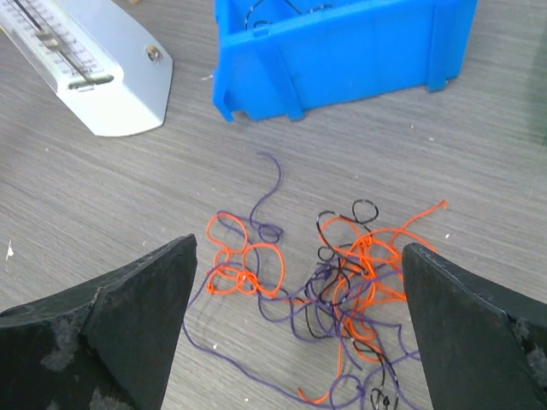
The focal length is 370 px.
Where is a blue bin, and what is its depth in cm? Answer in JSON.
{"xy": [316, 53], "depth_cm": 29.7}
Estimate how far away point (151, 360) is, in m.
0.108
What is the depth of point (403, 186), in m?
0.320
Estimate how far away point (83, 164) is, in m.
0.420
